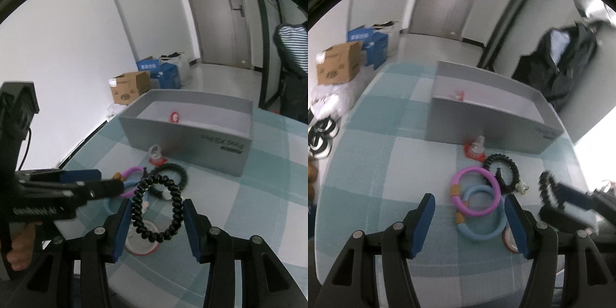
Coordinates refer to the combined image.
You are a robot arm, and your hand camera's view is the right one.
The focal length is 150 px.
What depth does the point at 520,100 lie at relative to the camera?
0.237 metres

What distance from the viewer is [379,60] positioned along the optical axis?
863mm

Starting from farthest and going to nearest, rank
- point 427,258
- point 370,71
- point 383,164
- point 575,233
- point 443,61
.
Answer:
point 370,71 > point 443,61 > point 383,164 > point 427,258 > point 575,233

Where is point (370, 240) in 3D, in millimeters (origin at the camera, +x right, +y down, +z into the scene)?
(-54, 49, 62)

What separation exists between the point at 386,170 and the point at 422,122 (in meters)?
0.080

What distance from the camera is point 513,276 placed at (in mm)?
106

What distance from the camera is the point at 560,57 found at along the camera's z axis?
30.9 centimetres

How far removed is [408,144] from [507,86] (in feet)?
0.577

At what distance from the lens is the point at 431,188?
14.1 cm

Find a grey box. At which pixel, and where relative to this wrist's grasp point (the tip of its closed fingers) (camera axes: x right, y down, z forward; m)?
(490, 128), offset (0.025, -0.070, 0.030)

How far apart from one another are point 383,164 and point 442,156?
6.7 cm

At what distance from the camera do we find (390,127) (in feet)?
0.538

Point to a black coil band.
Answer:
[513, 168]

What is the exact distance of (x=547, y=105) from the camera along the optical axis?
0.656ft

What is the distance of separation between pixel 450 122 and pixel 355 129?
4.79 inches

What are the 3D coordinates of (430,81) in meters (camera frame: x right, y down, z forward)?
(-0.059, -0.131, 0.238)

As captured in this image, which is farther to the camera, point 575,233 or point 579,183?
point 579,183

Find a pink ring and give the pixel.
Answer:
(493, 183)

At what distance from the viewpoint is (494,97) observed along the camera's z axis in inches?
9.09

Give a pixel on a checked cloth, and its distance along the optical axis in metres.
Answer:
(386, 154), 0.144 metres

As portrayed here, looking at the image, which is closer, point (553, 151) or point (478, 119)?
point (478, 119)

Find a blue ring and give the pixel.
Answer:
[483,233]
